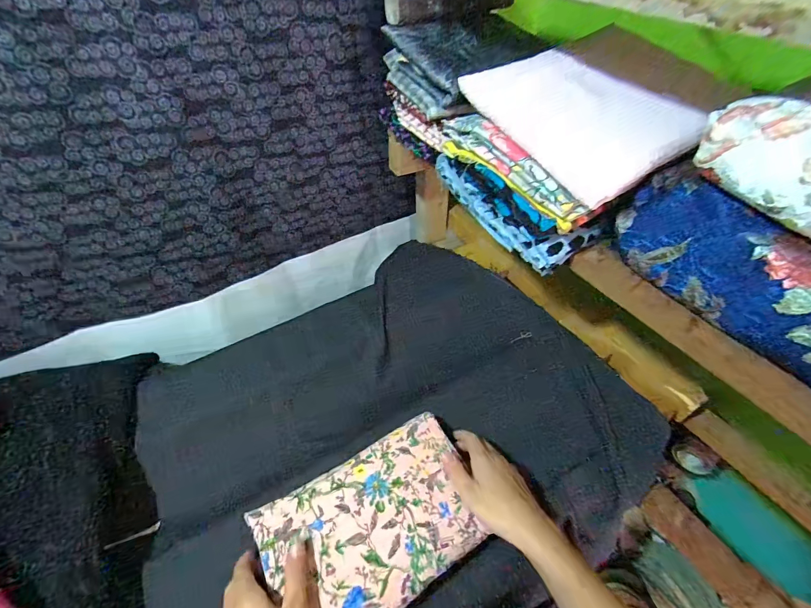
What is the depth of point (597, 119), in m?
0.36
